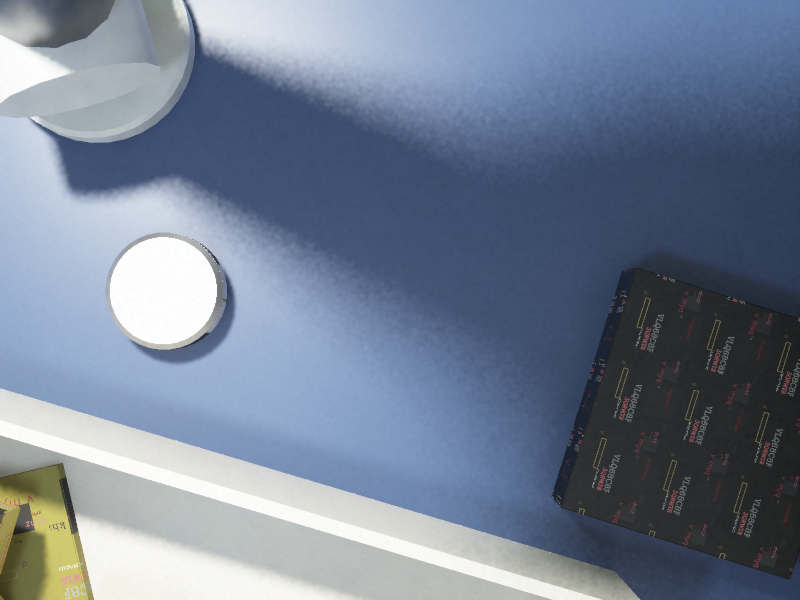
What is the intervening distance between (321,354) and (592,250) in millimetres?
216

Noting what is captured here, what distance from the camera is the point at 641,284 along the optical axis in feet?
3.37

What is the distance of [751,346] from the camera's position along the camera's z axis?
40.41 inches

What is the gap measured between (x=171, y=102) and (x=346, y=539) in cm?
34.7

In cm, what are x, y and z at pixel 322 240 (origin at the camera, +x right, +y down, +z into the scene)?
(-5.8, -4.4, 109.7)

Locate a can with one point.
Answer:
(166, 291)

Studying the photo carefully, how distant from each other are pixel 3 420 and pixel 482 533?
35.9cm

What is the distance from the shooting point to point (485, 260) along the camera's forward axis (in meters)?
1.10

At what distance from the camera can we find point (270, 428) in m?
1.09

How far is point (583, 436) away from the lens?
102.6cm

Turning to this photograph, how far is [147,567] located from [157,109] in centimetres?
33.7

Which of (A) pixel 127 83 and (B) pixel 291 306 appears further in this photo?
(B) pixel 291 306

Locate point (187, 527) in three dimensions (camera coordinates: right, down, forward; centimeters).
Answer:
(-15.7, 16.8, 108.9)

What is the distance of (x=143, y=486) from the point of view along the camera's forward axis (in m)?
1.09

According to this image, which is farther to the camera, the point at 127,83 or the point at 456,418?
the point at 456,418

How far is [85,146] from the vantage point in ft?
3.60

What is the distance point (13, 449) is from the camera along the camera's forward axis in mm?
1091
